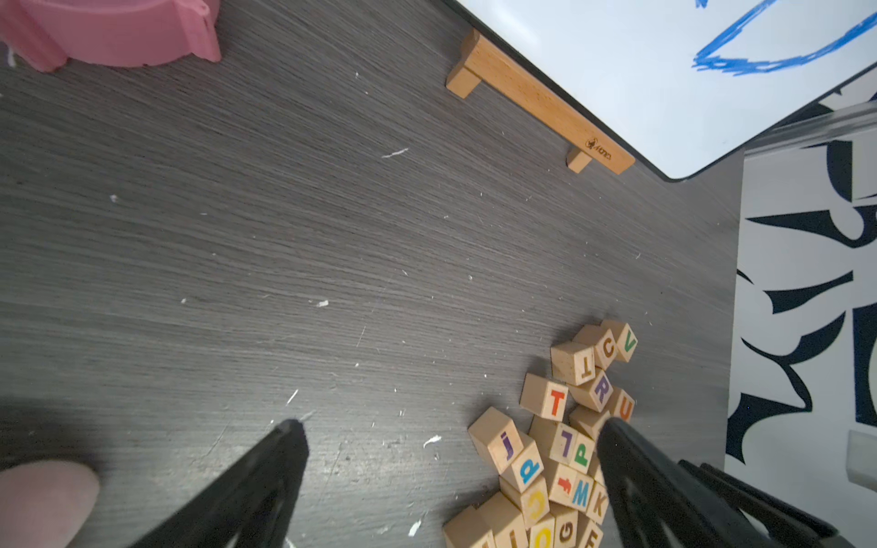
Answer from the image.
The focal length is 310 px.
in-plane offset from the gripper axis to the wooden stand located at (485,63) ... right by 2.9 cm, up by 10.9 cm
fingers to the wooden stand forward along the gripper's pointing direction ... 19.1 cm
